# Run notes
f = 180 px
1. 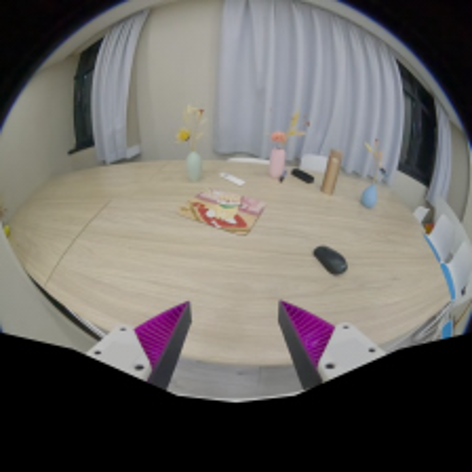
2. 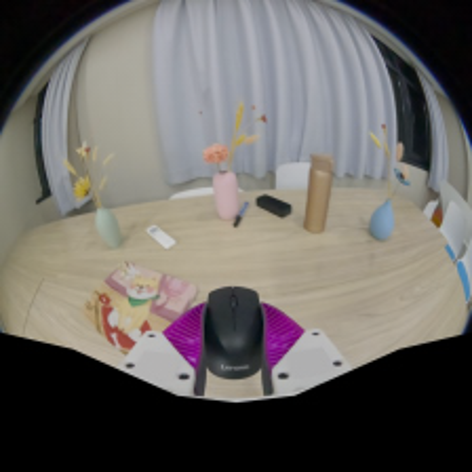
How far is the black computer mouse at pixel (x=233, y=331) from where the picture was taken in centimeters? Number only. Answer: 10.8
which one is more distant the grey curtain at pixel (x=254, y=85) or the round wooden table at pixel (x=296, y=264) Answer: grey curtain
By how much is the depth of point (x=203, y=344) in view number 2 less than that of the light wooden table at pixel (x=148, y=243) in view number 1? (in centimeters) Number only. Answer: 38.8
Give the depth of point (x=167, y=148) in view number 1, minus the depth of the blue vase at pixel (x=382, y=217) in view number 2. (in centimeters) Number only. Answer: 96.4
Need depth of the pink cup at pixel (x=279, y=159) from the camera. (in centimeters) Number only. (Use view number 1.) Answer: 78.0
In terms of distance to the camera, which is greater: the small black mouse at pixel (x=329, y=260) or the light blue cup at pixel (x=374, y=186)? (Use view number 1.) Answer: light blue cup
